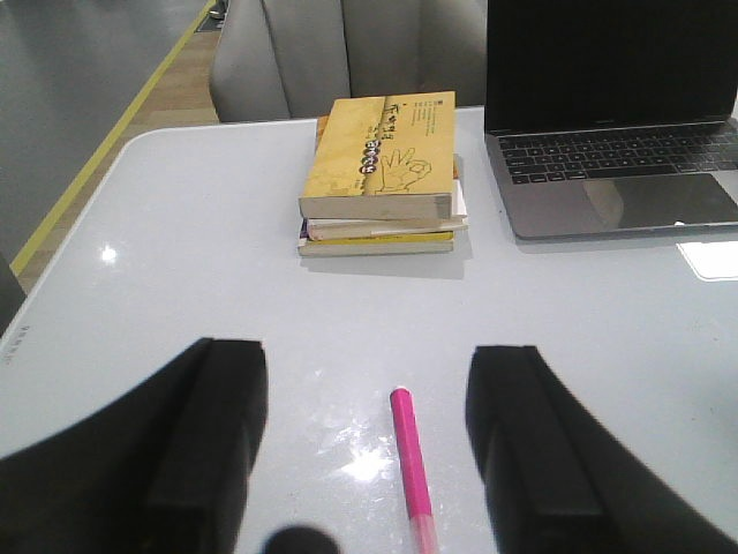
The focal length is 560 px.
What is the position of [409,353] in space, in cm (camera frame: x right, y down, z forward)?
(3.2, 8.3, 45.8)

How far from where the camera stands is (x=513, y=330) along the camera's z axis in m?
0.47

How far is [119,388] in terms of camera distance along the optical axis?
1.488 ft

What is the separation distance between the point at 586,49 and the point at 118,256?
563 mm

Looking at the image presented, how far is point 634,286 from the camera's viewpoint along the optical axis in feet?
1.64

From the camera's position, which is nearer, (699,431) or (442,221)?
(699,431)

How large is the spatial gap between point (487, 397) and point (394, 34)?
0.98m

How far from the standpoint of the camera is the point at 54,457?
71mm

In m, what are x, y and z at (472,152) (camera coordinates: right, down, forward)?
(0.125, -0.120, 0.692)

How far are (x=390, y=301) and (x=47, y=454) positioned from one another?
17.28 inches

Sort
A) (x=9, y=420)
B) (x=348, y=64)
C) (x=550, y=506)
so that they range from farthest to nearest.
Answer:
(x=348, y=64)
(x=9, y=420)
(x=550, y=506)

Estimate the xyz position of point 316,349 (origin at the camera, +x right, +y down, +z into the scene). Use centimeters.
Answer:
(-4.4, 8.1, 47.0)

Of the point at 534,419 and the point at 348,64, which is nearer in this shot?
the point at 534,419

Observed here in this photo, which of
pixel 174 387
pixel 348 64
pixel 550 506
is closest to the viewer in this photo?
pixel 550 506

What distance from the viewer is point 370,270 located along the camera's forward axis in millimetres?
540

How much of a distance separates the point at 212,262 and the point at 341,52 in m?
0.59

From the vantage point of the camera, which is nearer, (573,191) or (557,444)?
(557,444)

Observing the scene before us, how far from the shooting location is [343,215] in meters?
0.54

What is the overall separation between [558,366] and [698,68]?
445mm

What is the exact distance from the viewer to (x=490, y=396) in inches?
3.57

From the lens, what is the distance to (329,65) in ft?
3.32

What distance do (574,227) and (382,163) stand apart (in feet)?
0.65

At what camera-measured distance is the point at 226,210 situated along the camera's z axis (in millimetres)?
632
